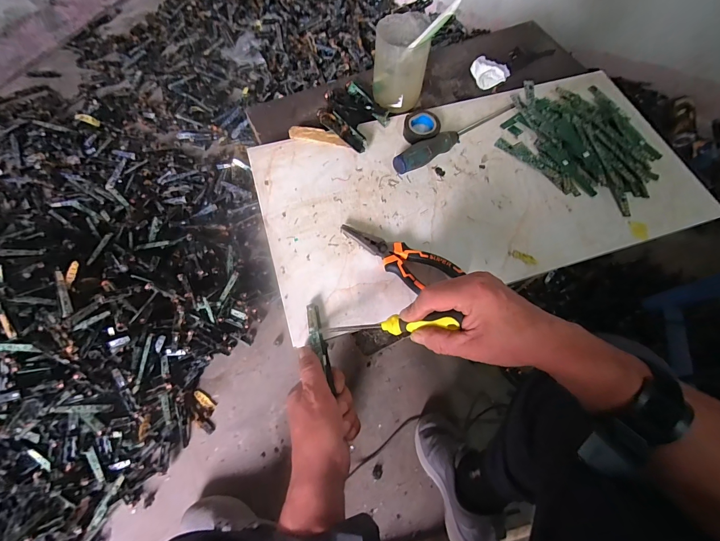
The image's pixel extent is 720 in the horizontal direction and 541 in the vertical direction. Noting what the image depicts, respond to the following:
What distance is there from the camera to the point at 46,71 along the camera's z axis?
1056mm

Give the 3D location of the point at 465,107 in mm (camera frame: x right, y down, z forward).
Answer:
(164, -252, 520)

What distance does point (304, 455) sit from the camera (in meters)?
0.283

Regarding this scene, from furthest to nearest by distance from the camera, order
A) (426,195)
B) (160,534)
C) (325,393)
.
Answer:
(160,534), (426,195), (325,393)

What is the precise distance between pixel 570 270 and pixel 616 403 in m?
0.664

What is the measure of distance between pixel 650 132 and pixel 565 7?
0.761 m

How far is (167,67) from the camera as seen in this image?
110.4 centimetres

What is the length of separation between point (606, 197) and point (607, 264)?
0.459 m

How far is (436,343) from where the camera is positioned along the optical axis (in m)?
0.297

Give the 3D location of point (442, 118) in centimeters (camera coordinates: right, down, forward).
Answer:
(12.5, -23.2, 51.0)

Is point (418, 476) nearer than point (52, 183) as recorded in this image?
Yes

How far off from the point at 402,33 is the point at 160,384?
79.2 cm

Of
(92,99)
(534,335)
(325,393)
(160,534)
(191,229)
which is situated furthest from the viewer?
(92,99)

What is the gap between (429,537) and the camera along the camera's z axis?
0.646m

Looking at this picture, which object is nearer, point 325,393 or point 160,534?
point 325,393

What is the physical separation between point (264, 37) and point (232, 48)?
0.373 ft

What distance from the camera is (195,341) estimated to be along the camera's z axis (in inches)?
29.46

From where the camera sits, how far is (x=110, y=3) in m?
1.164

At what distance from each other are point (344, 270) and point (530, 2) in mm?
1131

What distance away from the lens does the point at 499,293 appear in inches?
10.85

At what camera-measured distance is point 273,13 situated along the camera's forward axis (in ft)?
3.809

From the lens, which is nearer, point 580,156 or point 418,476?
point 580,156

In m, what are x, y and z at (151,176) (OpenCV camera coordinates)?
(-0.571, -0.258, 0.917)
